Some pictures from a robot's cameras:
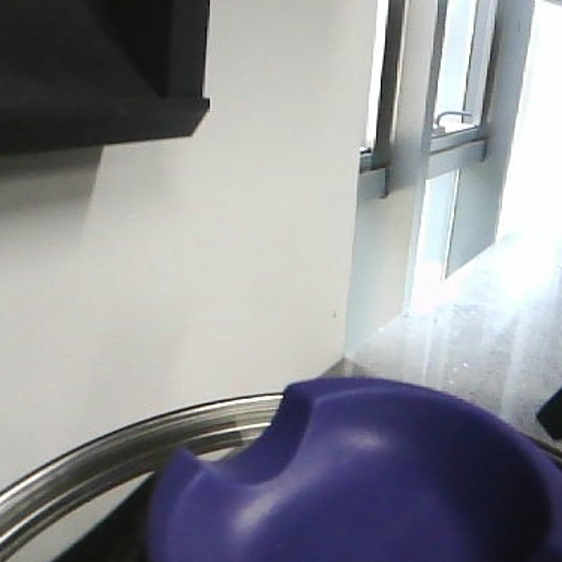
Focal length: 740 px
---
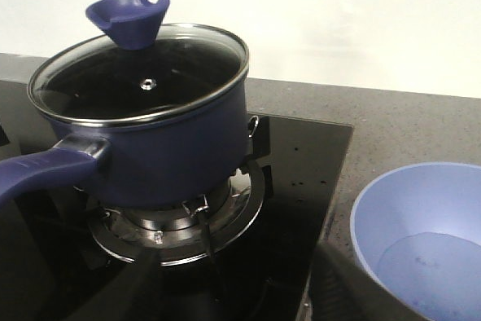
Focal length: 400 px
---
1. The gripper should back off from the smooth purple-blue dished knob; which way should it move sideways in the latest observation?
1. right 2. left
1
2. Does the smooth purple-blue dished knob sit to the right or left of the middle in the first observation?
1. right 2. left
1
